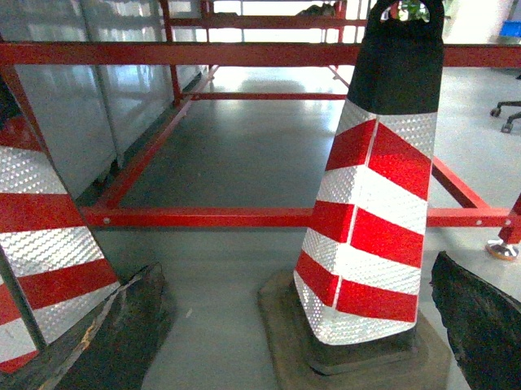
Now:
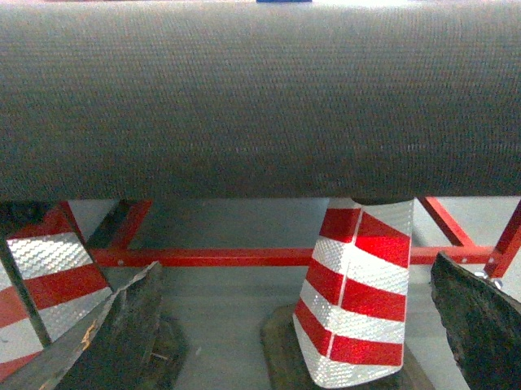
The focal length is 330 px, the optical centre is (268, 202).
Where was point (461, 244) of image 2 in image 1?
[475, 207]
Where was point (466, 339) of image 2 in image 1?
on the gripper
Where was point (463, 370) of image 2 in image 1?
on the gripper
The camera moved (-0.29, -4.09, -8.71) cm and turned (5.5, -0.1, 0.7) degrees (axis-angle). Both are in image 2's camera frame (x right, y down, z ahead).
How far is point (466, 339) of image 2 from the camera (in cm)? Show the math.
Match in image 1: it moves with the camera, so can't triangulate
Depth by eye ≈ 8.5 cm
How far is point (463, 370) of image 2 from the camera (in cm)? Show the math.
Match in image 1: it moves with the camera, so can't triangulate
Depth by eye ≈ 8.7 cm
